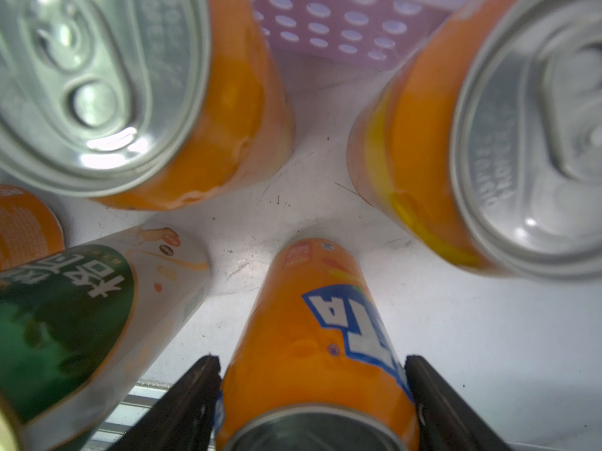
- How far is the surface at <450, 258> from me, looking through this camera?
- About 0.061 meters from the camera.
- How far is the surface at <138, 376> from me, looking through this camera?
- About 0.112 meters from the camera.
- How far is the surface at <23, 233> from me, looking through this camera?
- About 0.152 meters from the camera.
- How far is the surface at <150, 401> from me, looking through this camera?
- About 0.210 meters from the camera.
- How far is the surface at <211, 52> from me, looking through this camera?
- About 0.048 meters from the camera.
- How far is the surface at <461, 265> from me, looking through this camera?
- About 0.061 meters from the camera.
